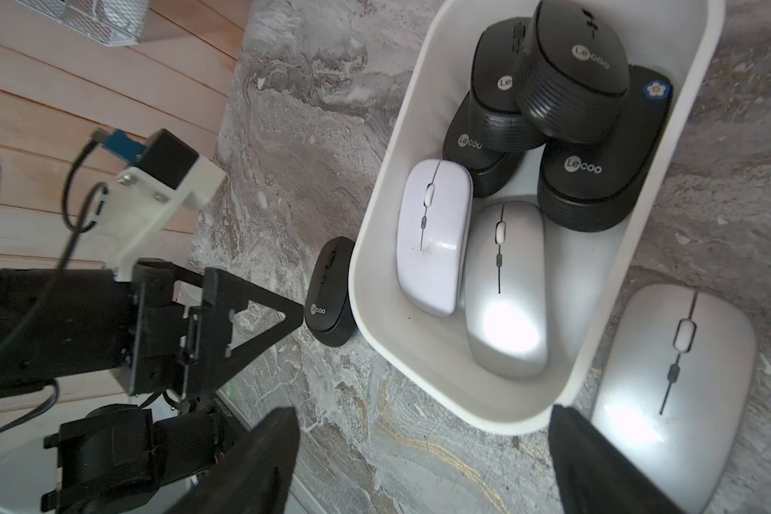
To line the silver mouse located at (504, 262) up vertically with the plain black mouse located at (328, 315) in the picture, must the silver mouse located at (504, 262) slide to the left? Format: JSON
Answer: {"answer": "yes"}
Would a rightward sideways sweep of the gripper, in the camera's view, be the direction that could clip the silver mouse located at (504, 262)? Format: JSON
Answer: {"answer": "yes"}
